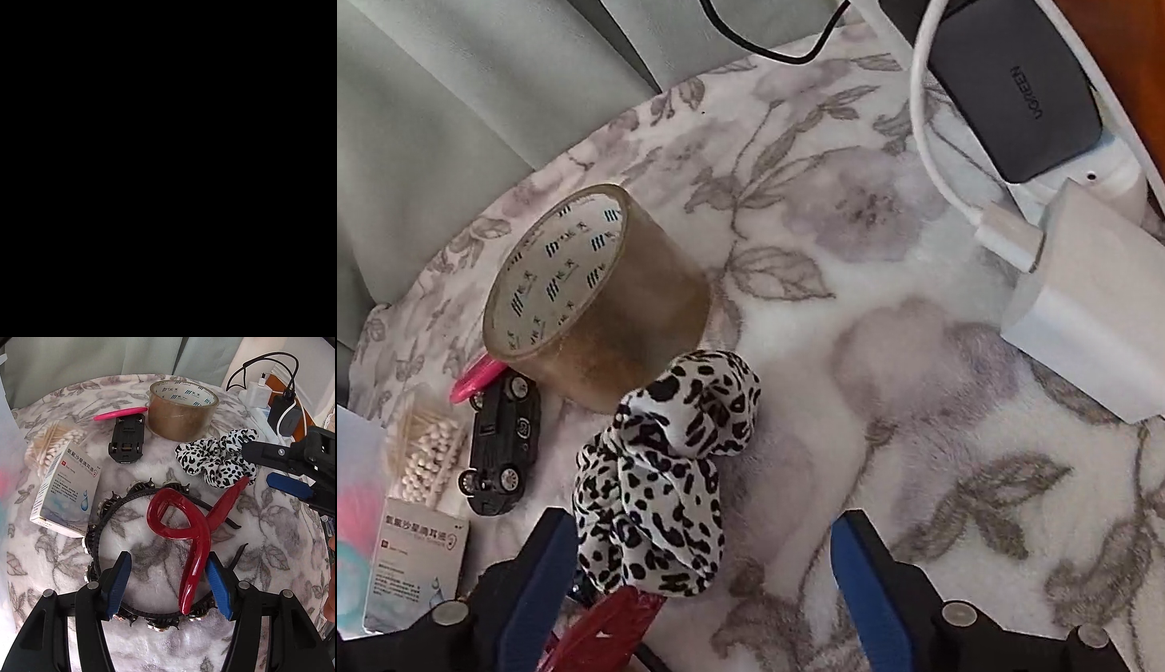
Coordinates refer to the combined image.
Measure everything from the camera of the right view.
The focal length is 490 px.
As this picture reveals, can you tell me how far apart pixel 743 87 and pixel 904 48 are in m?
0.123

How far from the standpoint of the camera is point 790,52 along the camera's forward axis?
271 millimetres

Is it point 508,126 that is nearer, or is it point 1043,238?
point 1043,238

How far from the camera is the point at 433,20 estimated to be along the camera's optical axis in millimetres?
192

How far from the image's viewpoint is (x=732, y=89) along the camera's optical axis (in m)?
0.279

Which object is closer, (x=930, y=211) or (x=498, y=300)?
(x=930, y=211)

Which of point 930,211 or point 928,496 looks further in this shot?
point 930,211

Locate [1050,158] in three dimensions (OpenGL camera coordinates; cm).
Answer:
(9.1, 5.5, -12.2)

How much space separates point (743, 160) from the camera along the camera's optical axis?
0.773 feet

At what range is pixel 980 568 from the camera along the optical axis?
109 millimetres

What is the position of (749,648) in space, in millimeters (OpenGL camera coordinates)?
(2, -92, -124)

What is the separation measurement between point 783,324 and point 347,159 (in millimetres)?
349

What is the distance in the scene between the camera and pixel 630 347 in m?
0.173

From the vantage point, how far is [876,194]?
7.33 inches

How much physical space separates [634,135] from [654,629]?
11.29 inches

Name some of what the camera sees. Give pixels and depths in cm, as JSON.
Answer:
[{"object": "spotted scrunchie", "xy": [667, 471], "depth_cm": 11.7}]

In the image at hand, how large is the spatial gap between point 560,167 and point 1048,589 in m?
0.356

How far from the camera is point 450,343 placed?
12.06 inches
